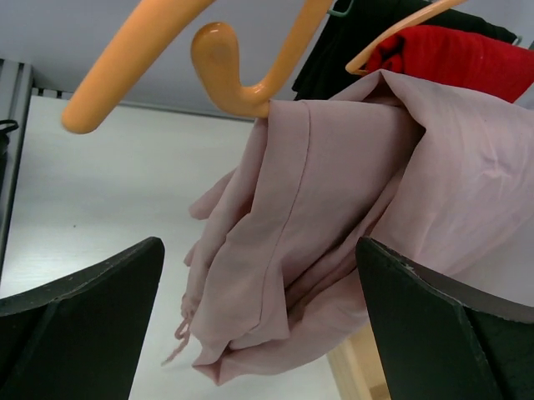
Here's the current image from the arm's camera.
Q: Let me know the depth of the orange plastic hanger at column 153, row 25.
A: Somewhere near 6.8 cm.
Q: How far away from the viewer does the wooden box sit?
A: Around 47.7 cm.
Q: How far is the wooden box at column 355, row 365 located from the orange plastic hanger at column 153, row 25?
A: They're about 51.7 cm apart.
